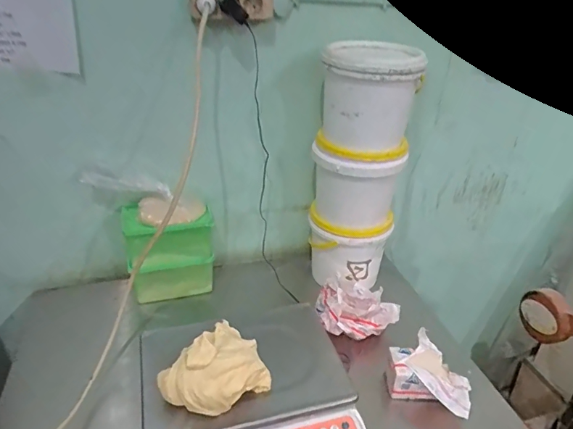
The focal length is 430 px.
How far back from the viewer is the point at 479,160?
1.227 meters

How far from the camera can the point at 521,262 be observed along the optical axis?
58.40 inches

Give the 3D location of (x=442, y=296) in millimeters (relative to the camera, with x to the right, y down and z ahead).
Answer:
(526, 276, 1465)

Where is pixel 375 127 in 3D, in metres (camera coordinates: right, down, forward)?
(0.175, -0.172, 0.852)

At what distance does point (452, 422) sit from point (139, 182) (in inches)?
34.35

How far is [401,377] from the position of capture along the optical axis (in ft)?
2.557

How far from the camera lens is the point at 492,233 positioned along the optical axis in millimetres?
1388

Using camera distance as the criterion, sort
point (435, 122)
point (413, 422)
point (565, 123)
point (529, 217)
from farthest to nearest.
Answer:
point (529, 217)
point (565, 123)
point (435, 122)
point (413, 422)

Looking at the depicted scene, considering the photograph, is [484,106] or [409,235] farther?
[409,235]

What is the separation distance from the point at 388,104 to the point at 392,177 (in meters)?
0.164

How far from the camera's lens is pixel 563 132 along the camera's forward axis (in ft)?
4.151

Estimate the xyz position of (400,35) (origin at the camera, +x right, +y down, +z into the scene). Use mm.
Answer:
(261, -412, 995)

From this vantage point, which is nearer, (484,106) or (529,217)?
(484,106)

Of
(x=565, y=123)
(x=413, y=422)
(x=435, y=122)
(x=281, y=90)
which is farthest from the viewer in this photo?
(x=565, y=123)

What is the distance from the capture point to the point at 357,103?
0.851 metres

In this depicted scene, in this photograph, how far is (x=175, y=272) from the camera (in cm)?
99.1

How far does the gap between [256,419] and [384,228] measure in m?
0.521

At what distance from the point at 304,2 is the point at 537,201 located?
971 millimetres

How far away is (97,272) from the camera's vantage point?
3.600ft

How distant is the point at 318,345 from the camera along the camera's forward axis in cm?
75.9

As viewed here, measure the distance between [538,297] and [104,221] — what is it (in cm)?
102.3

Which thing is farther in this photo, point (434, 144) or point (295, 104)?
point (434, 144)

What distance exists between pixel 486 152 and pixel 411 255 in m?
0.364
